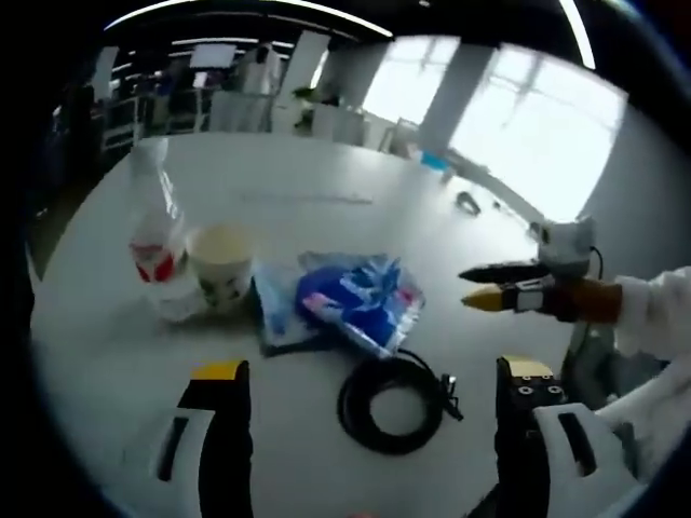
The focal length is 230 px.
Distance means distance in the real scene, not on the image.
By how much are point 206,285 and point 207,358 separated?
0.071 meters

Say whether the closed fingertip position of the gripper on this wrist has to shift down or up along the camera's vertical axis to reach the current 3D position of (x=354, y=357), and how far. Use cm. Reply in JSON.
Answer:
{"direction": "down", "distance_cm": 4.9}

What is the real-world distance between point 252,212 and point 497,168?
8.477 feet

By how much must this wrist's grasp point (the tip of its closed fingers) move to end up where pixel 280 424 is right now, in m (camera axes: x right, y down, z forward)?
(-0.070, 0.086, 0.027)

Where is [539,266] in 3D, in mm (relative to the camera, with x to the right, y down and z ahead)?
(235, 2, 247)

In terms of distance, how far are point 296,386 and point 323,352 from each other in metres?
0.049

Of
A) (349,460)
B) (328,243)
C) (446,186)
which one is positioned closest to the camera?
(349,460)

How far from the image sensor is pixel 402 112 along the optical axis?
117.43 inches

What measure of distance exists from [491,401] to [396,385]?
14.4cm

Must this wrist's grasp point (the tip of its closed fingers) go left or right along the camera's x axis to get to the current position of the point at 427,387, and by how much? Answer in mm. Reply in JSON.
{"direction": "right", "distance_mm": 69}

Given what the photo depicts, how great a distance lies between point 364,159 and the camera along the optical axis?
868mm

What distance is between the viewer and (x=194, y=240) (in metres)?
0.169

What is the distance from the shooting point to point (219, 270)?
16.2cm

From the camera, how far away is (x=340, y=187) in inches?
22.01

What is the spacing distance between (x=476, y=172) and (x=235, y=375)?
2782mm

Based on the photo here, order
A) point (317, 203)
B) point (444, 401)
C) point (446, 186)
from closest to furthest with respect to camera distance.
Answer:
point (444, 401), point (317, 203), point (446, 186)

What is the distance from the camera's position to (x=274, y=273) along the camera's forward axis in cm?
25.9

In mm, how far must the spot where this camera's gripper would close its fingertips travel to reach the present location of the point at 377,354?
85

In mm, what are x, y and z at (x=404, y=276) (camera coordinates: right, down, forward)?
(54, 17, 318)

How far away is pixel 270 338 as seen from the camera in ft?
0.646

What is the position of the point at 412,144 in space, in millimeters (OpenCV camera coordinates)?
(377, -961, 1631)

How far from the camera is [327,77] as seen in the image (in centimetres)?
396.5

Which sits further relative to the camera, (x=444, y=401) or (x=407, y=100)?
(x=407, y=100)

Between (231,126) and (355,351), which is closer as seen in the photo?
(355,351)

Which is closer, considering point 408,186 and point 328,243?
point 328,243

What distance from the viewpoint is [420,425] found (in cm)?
18.7

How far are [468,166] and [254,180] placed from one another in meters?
2.559
